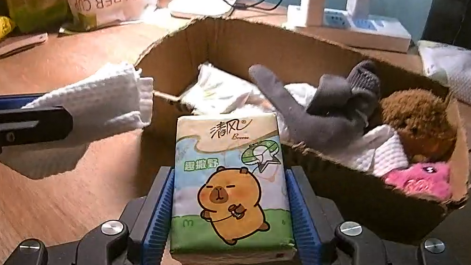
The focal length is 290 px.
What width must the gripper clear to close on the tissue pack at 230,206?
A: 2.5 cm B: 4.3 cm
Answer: B: 4.3 cm
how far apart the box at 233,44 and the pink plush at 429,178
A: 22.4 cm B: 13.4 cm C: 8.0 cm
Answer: A: 22.4 cm
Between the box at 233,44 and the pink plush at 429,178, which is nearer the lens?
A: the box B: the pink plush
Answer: B: the pink plush
